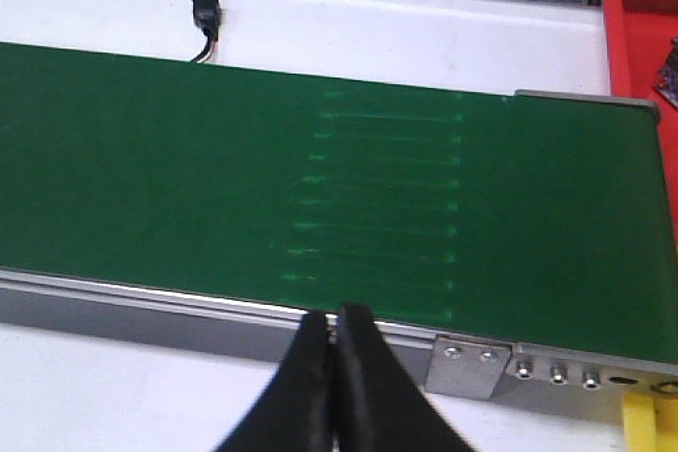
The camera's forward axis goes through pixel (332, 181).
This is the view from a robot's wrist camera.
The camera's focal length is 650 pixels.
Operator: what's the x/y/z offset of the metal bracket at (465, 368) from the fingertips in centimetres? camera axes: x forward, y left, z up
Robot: (18.6, -5.9, -5.5)
